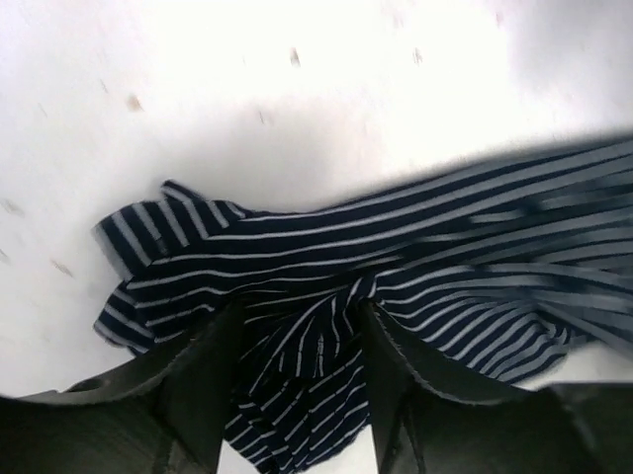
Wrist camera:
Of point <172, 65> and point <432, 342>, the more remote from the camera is point <432, 342>.
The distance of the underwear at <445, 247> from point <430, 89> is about 6 centimeters.
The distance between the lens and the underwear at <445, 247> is 16 centimeters.
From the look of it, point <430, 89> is 15 centimeters from the camera.
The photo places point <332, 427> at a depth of 16 centimeters.
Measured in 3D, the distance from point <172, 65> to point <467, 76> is 11 centimeters.
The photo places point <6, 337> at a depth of 14 centimeters.
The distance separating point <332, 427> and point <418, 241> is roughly 9 centimeters.
